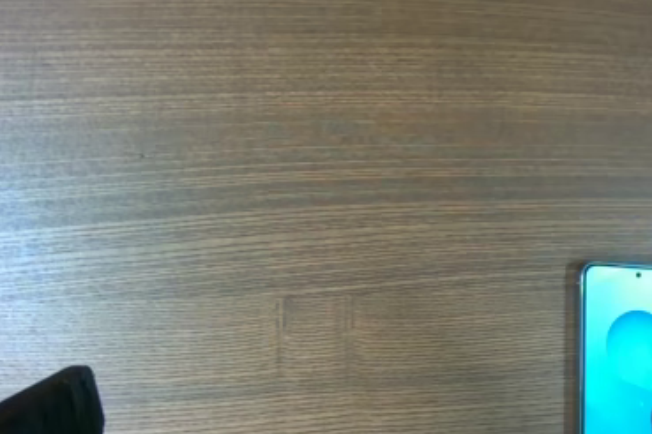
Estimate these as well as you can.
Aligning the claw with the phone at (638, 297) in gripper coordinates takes 149 millimetres right and 127 millimetres down.
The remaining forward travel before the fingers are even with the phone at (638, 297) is 202 millimetres.
